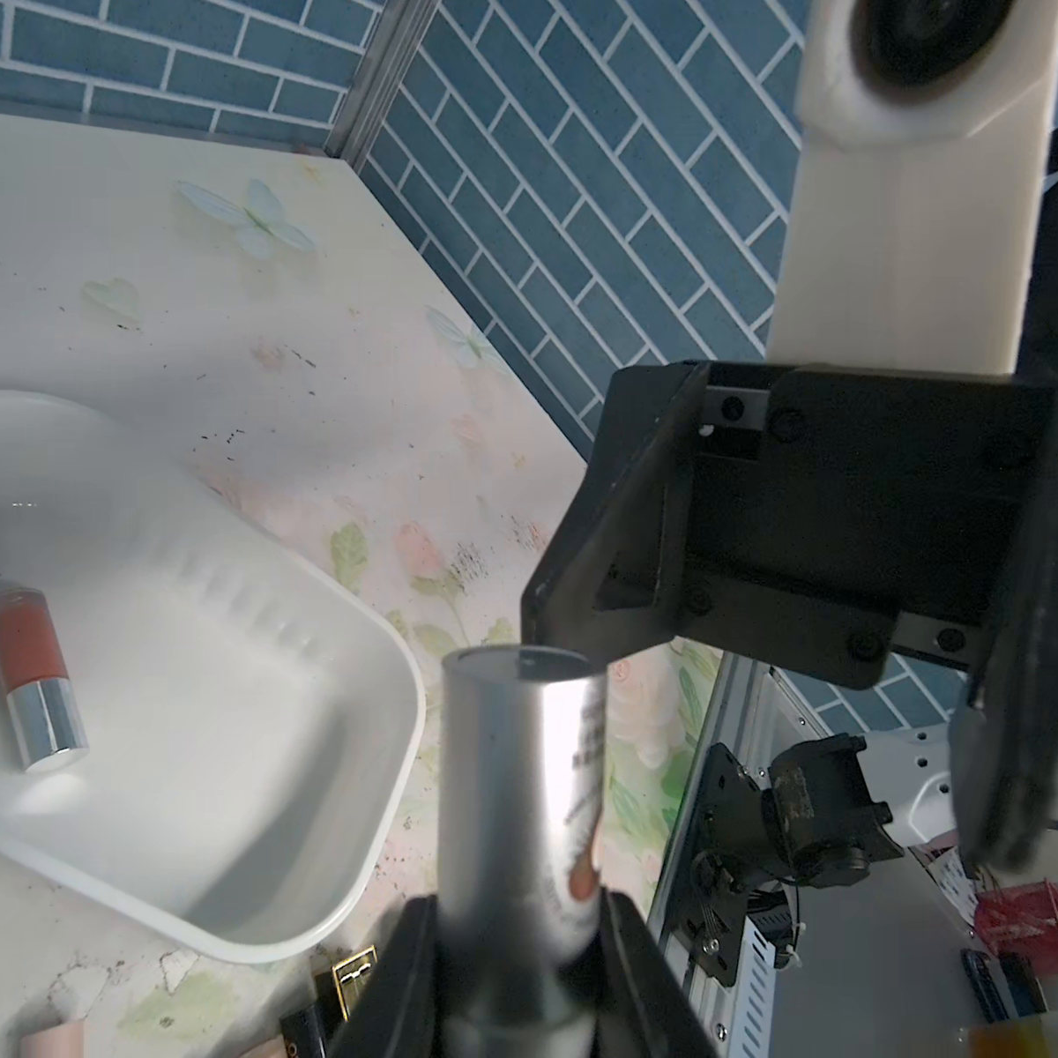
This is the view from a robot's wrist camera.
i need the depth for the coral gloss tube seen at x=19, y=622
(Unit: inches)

10.0 inches

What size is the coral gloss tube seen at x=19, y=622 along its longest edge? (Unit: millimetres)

76 millimetres

